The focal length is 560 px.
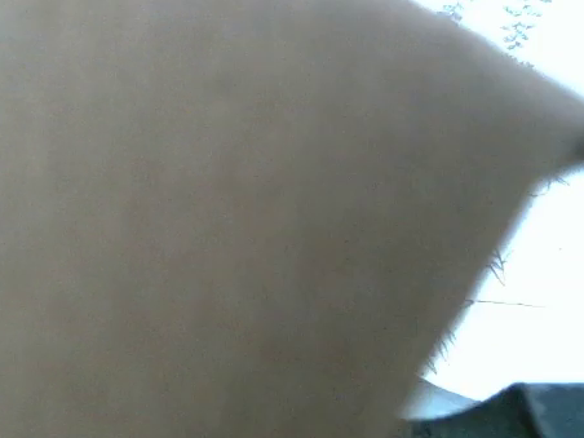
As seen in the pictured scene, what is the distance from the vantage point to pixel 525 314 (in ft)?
0.596

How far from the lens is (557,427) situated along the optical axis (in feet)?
0.113

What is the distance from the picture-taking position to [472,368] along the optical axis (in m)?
0.181

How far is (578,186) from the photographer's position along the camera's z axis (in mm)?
183

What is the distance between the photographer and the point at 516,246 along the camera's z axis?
0.181 m

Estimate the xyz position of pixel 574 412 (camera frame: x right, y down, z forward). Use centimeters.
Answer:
(1.6, 1.1, 3.5)

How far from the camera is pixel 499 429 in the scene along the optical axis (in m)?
0.038

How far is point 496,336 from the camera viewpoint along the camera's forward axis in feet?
0.595

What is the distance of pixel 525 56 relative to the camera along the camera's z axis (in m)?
0.181

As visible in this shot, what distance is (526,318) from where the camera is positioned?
182 millimetres
